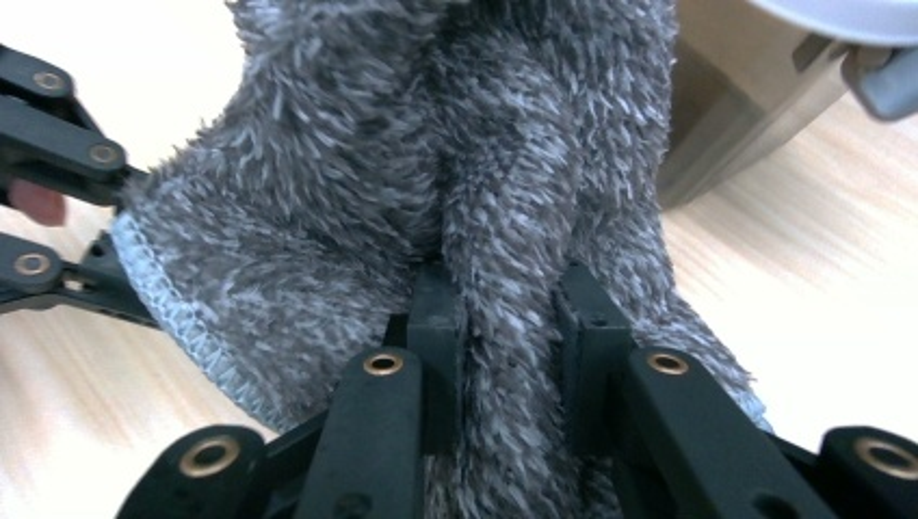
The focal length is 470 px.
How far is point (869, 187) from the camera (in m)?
0.260
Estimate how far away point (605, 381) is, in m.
0.074
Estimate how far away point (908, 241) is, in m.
0.244
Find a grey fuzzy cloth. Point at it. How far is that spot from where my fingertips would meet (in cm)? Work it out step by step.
Where the fingertips would meet: pixel (495, 286), depth ≈ 11.2 cm
Grey fuzzy cloth: pixel (377, 189), depth ≈ 8.2 cm
Forward = object depth - fingertip depth = 8.2 - 11.2 = -3.0 cm
Right of the fingertips ≈ -2.3 cm
Down from the fingertips ≈ -1.9 cm
Straight-line distance = √(forward² + right² + down²) = √((-3.0)² + (-2.3)² + (-1.9)²) = 4.2 cm
